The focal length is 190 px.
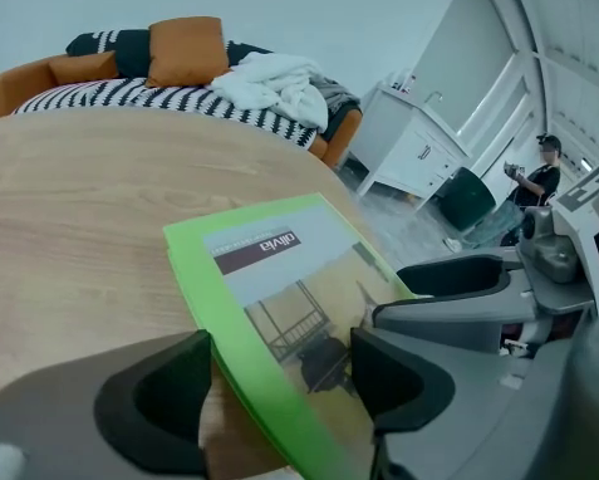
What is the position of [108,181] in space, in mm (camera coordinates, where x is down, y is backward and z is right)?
(-60, -135, -192)

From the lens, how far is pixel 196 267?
0.09 meters

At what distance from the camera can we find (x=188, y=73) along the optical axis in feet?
1.88

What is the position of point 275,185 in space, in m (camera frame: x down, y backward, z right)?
(-0.071, -0.241, -0.031)

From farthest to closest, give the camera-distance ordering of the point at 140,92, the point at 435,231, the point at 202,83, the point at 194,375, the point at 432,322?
the point at 435,231 > the point at 202,83 > the point at 140,92 > the point at 432,322 > the point at 194,375

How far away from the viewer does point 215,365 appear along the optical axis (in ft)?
0.34

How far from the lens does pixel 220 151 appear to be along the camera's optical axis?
9.67 inches

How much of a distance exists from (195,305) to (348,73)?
1644mm

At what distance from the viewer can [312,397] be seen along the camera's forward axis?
7.6 cm

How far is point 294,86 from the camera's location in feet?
2.38

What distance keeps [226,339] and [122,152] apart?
0.842ft

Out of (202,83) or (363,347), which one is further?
(202,83)

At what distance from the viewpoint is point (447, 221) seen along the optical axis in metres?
2.23

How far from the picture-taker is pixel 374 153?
1.30m

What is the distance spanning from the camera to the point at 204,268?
9.3 cm

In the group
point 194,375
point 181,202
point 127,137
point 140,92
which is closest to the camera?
point 194,375

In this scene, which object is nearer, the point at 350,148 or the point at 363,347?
the point at 363,347

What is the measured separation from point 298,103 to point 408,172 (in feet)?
3.56

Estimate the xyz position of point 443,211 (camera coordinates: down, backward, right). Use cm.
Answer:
(-37.8, -228.0, 197.4)

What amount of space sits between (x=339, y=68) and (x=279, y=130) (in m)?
0.91

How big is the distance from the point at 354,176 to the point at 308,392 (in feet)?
5.78

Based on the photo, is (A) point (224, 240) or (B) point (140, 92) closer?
(A) point (224, 240)

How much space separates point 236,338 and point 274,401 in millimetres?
34
